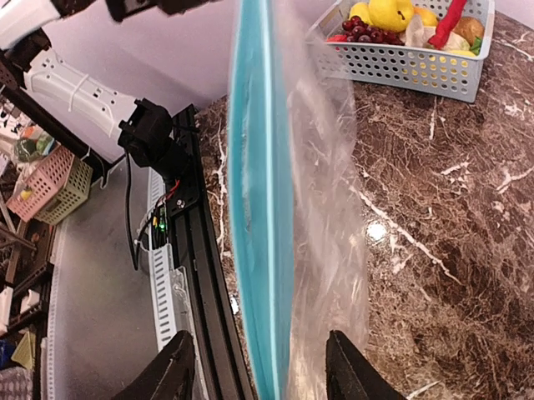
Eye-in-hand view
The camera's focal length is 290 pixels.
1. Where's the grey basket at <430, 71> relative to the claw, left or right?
Looks like right.
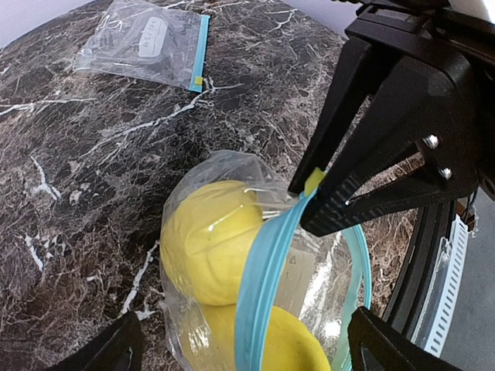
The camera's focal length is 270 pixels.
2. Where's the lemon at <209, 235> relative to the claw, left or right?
Looks like left.
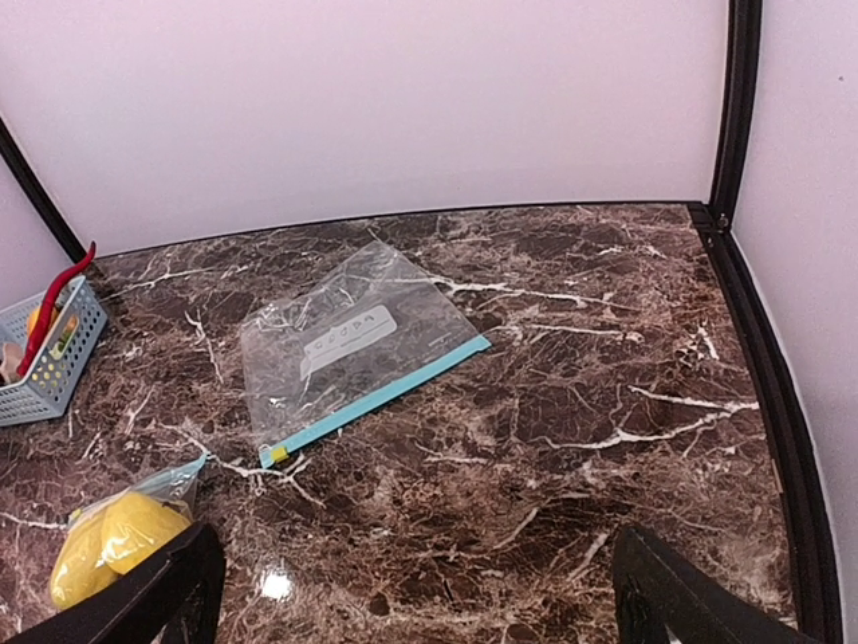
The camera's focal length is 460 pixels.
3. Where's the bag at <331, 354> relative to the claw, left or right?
Looks like left.
